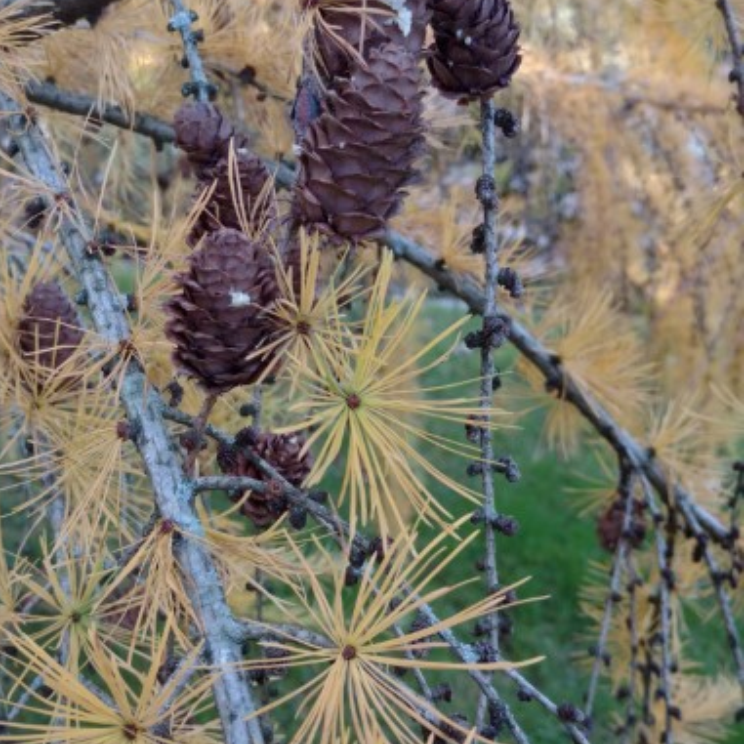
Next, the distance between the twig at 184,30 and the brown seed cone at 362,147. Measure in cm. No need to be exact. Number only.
6
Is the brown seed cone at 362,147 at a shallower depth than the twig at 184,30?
yep
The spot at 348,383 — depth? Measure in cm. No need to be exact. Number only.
22
